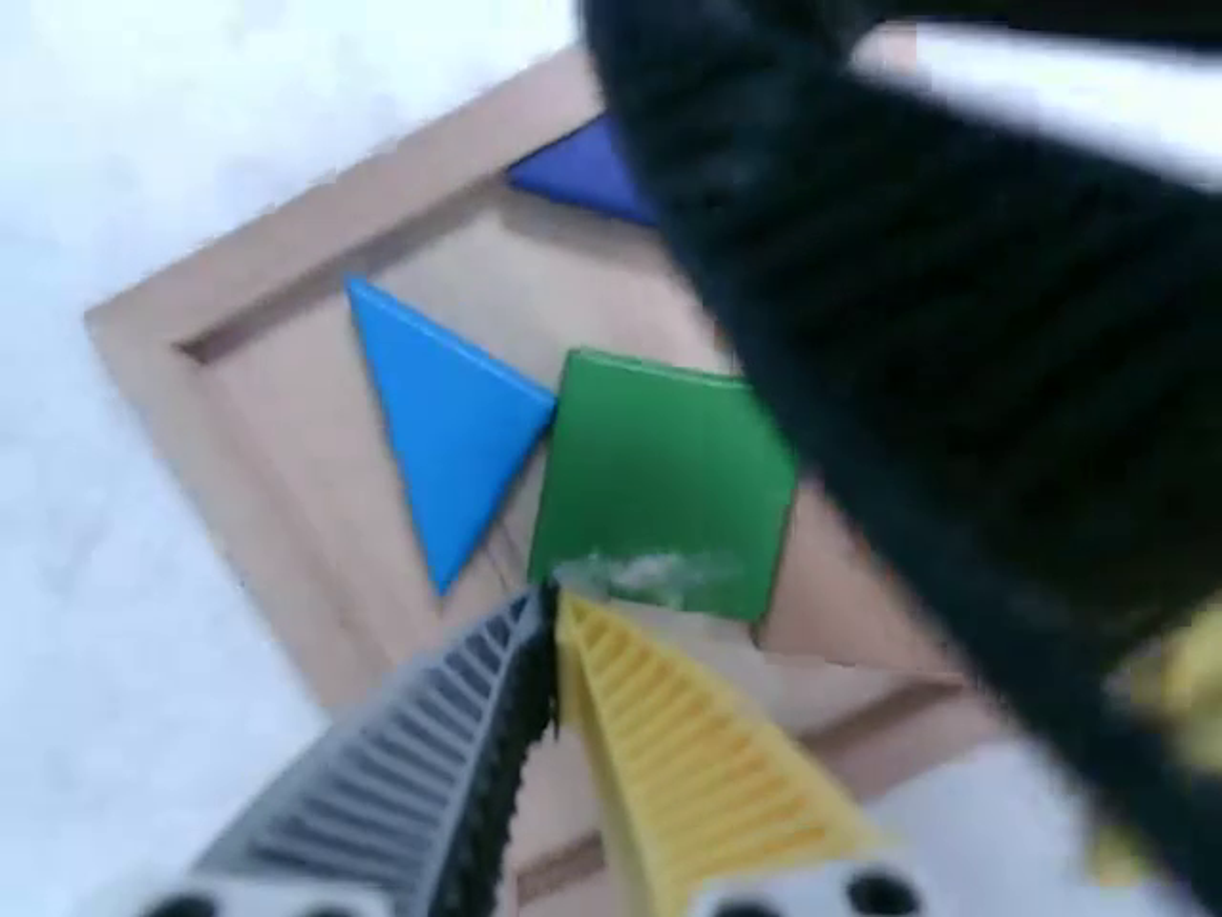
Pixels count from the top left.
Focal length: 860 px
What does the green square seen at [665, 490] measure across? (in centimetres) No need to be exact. 4
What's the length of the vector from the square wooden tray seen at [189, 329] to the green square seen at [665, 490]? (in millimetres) 73
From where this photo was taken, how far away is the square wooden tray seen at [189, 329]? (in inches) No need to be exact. 5
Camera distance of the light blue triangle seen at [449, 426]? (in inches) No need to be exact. 5
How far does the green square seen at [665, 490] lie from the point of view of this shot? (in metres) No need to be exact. 0.13
